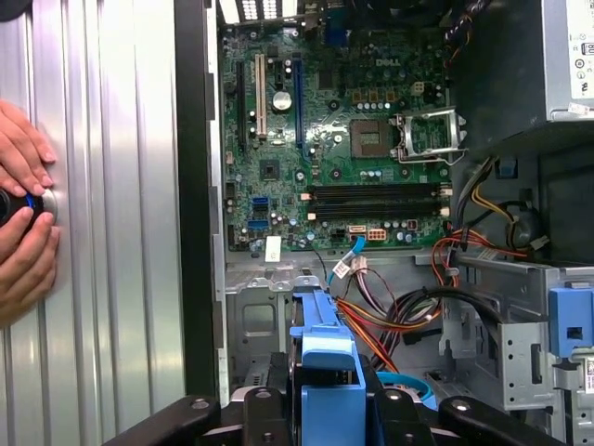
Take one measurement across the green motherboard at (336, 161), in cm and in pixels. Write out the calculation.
Real span: about 22.4 cm
Endpoints: (334, 45), (338, 248)
Span in pixels = sqrt((338 - 334)^2 + (248 - 45)^2) = 203 px
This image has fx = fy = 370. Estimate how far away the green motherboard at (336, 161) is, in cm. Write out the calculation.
Depth = focal length * real span / span in pixels = 370 * 22.4 / 203 = 40.8 cm
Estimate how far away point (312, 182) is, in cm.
40.2
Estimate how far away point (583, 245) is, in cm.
35.4
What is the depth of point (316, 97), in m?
0.403
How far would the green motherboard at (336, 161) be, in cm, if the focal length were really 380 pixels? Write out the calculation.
Depth = focal length * real span / span in pixels = 380 * 22.4 / 203 = 41.9 cm
